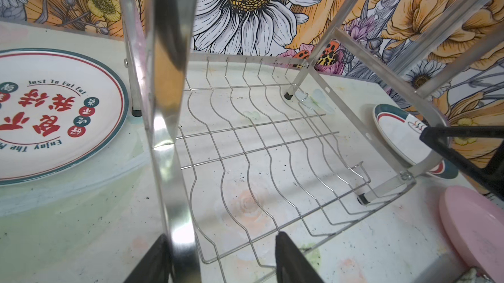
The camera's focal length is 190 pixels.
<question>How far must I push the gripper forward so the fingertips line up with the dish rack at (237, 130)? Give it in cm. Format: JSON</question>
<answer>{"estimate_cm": 22.7}</answer>
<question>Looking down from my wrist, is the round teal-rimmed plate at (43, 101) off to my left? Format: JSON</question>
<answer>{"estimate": true}</answer>
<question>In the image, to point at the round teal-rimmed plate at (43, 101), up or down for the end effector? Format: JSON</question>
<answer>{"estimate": "up"}</answer>
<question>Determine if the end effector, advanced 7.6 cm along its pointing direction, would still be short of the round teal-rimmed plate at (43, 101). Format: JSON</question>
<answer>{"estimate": true}</answer>
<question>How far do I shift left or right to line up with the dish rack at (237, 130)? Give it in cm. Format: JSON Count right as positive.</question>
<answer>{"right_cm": 2.0}</answer>
